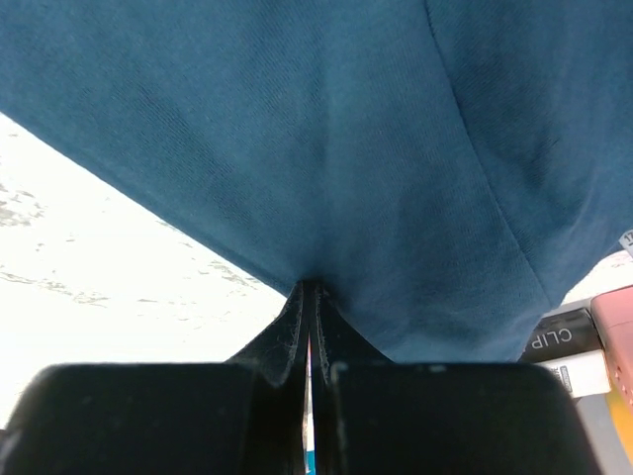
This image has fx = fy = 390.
Query: How much distance separates the camera from the surface at 214,115 in cm?
Result: 9.2
Query: Please tell me the depth of the surface at 566,351 as seen from the camera. Give it in cm.
Result: 17.7
Query: What's the distance to the surface at 128,55 from the camera position in cm?
Result: 7.9
Query: Are the camera and the surface at 456,86 less than 7 centimeters apart?
Result: No.
Query: Camera-to-surface at 144,98 range in cm?
Result: 8.7
Query: Give the depth of the surface at 628,255 relative to the camera. Give it in cm.
Result: 15.5
Query: Distance between the surface at 214,115 and the surface at 144,98 please
Give it in cm.
Result: 1.5
Query: Camera-to-surface at 209,349 range in cm?
Result: 18.6
